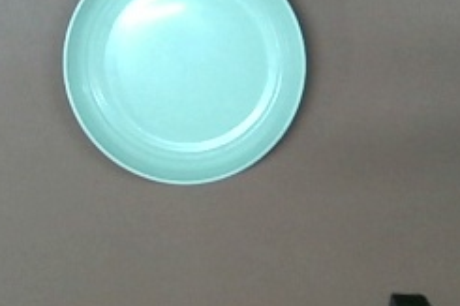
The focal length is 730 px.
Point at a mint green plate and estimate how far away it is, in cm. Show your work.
Location: (184, 66)
Opposite edges: (62, 63), (306, 63)
Span in pixels = 306 - 62 = 244 px
Actual span ~ 20.1 cm
Distance = focal length * actual span / span in pixels = 730 * 20.1 / 244 = 60.1 cm
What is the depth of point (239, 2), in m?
0.610
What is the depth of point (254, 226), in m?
0.633
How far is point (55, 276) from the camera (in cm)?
64.6
